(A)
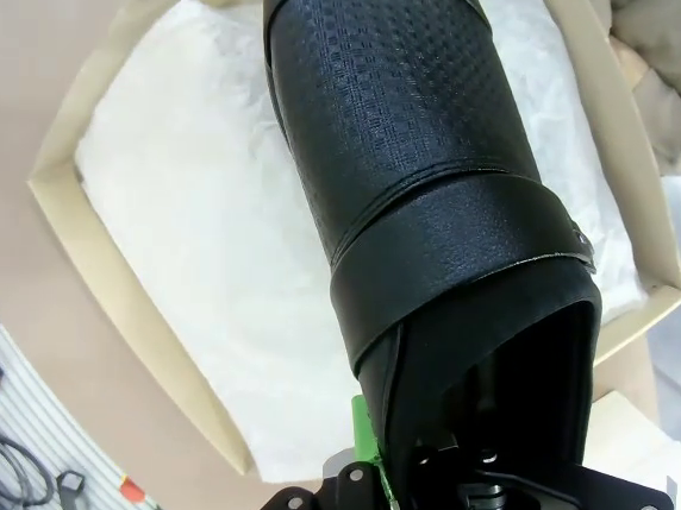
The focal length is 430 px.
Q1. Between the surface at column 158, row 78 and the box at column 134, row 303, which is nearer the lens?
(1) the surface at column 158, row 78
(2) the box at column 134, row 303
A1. 1

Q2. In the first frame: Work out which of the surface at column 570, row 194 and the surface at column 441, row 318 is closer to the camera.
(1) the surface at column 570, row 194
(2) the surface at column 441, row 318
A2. 2

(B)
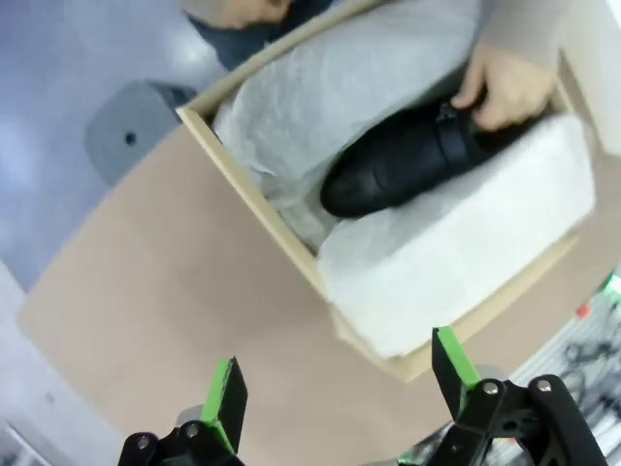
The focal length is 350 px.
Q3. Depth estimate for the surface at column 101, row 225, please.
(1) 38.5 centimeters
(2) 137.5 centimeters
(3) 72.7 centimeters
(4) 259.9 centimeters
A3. 1

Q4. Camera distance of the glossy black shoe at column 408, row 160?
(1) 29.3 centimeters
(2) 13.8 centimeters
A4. 1

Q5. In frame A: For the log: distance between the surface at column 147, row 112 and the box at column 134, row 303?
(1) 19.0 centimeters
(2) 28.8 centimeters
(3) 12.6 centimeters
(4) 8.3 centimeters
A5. 1

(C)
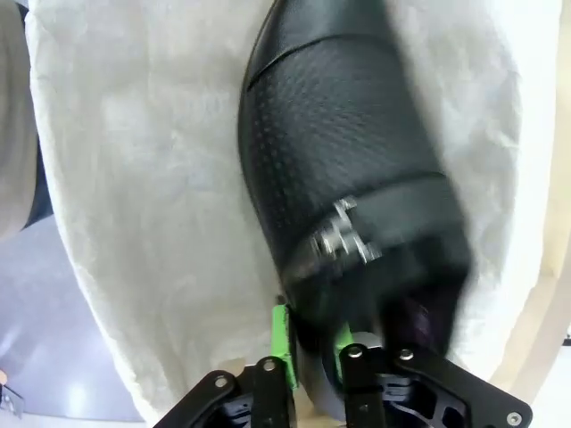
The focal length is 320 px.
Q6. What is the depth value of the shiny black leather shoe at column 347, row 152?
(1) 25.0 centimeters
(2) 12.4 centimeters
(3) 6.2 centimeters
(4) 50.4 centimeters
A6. 2

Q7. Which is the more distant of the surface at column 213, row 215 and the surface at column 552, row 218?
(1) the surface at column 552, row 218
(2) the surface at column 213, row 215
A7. 1

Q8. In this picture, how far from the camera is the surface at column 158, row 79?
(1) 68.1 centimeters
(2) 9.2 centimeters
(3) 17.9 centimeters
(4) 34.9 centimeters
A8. 3

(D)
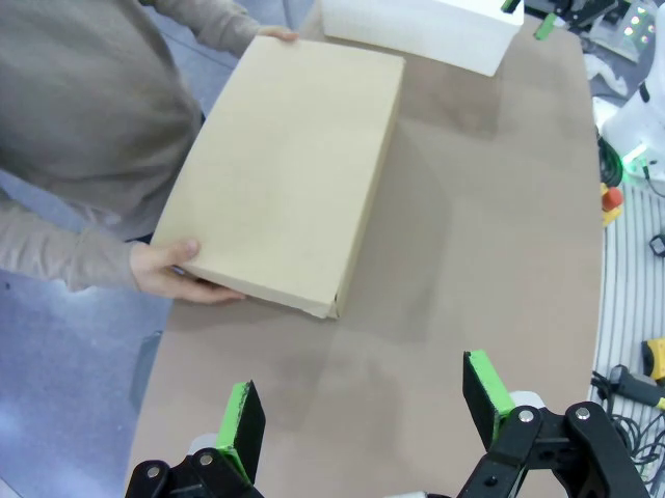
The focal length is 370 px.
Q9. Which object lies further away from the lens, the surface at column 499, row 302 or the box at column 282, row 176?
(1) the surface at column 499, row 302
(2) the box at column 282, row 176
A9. 1

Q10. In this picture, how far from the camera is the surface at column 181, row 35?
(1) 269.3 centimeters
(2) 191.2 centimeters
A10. 2

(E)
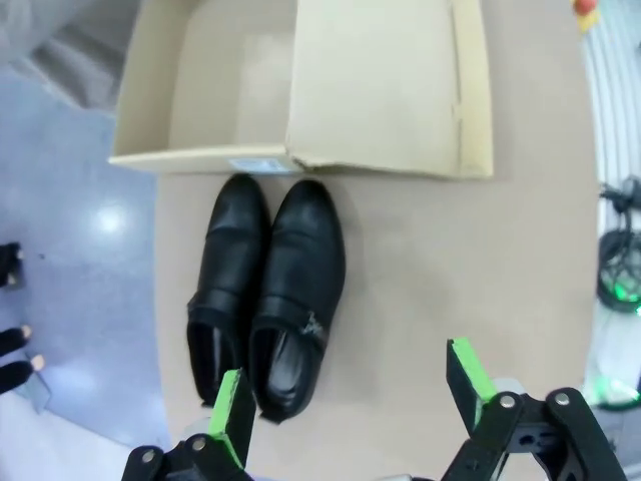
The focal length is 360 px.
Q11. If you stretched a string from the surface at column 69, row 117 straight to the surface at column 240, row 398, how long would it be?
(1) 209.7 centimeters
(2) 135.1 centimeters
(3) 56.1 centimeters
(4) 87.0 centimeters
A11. 1

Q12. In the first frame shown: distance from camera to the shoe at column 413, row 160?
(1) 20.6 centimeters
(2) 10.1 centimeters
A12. 2

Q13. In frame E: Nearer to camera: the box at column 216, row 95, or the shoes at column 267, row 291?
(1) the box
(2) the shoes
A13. 2

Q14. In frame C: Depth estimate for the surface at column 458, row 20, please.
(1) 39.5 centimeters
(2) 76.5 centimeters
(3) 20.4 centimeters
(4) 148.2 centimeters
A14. 3

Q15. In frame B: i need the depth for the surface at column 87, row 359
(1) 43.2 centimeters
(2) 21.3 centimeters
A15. 1

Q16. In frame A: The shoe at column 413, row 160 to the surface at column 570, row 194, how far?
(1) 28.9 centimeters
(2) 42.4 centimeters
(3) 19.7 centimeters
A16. 3

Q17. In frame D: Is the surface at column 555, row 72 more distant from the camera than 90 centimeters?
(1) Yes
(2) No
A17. 2

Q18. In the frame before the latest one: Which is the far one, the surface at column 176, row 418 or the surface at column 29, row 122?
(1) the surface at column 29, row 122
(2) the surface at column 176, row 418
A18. 2

